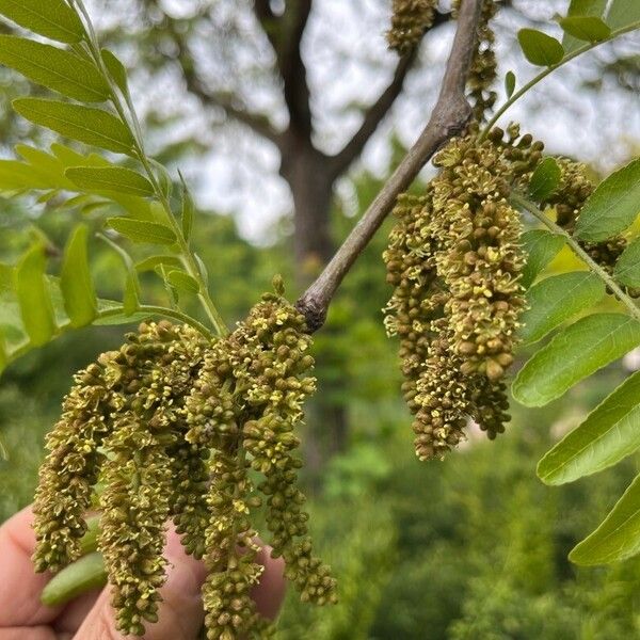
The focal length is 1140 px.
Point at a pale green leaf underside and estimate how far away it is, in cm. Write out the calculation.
Position in the image: (78, 281)
Opposite edges: (76, 227), (80, 325)
Span in pixels = √((80 − 76)² + (325 − 227)²) = 98 px
Actual span ≈ 1.8 cm
Depth = focal length × actual span / span in pixels = 1140 × 1.8 / 98 = 20.9 cm
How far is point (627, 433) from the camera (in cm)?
20.9
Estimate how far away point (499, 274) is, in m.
0.203
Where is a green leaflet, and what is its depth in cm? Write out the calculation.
Position in the image: (78, 123)
Opposite edges: (13, 101), (133, 142)
Span in pixels = √((133 − 13)² + (142 − 101)²) = 127 px
Actual span ≈ 2.6 cm
Depth = focal length × actual span / span in pixels = 1140 × 2.6 / 127 = 23.3 cm
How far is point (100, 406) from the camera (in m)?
0.227
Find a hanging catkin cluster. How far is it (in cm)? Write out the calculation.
Position in the image: (185, 464)
Opposite edges: (124, 630), (268, 294)
Span in pixels = √((268 − 124)² + (630 − 294)²) = 366 px
Actual span ≈ 7.0 cm
Depth = focal length × actual span / span in pixels = 1140 × 7.0 / 366 = 21.8 cm
